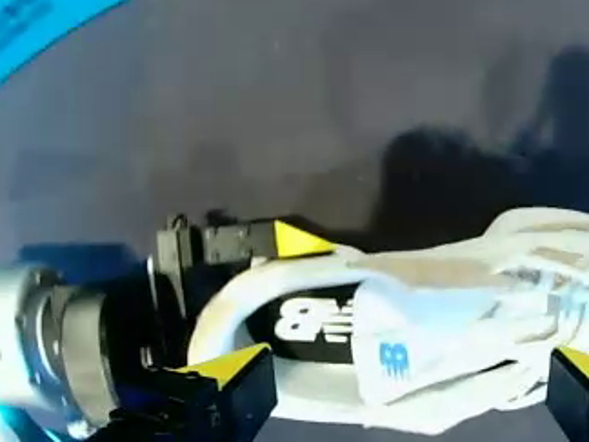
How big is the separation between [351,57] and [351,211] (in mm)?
105

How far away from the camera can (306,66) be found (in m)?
0.250

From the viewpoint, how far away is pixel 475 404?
0.149 meters

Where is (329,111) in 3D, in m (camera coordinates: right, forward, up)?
(0.022, 0.249, 0.073)

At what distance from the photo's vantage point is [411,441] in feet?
0.850

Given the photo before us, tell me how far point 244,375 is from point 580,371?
89 millimetres

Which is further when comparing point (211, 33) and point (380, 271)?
point (211, 33)

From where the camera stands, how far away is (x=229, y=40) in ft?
0.865

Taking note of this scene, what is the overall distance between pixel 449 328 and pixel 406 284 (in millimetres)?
31

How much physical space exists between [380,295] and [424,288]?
1.9 cm

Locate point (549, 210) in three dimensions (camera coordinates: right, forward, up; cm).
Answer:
(16.2, 20.6, 0.7)

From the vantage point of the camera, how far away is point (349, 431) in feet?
0.887

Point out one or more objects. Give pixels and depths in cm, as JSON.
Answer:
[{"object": "shoe", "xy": [444, 322], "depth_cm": 15.2}]

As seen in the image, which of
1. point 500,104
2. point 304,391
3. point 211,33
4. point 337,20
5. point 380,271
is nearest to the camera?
point 380,271

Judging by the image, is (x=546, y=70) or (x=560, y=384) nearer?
(x=560, y=384)

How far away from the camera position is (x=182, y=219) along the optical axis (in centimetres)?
22.4

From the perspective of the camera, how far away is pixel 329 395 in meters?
0.188

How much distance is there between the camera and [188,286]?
21.7cm
